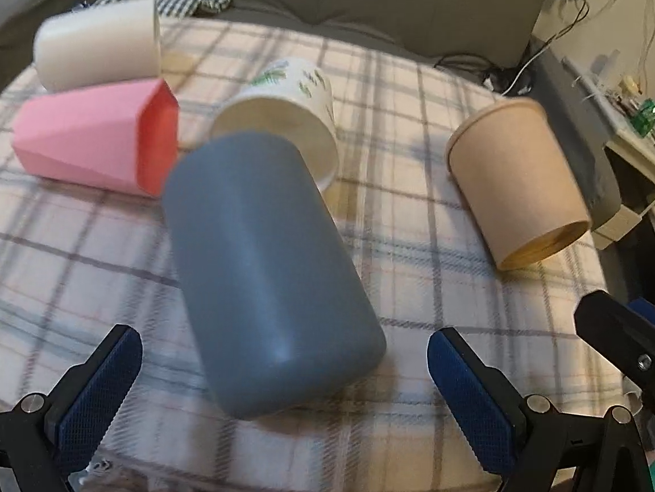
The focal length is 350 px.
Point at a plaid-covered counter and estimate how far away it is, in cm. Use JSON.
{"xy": [12, 273], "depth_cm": 15.8}
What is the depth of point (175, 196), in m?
0.138
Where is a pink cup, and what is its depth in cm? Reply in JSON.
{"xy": [98, 136], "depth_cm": 15.4}
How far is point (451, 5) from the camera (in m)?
0.673
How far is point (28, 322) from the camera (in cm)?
14.5
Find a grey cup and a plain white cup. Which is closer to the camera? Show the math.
Grey cup: pixel (265, 268), depth ~ 11.4 cm
Plain white cup: pixel (98, 46), depth ~ 20.9 cm
Depths: 11.4 < 20.9
Closer to the camera: grey cup
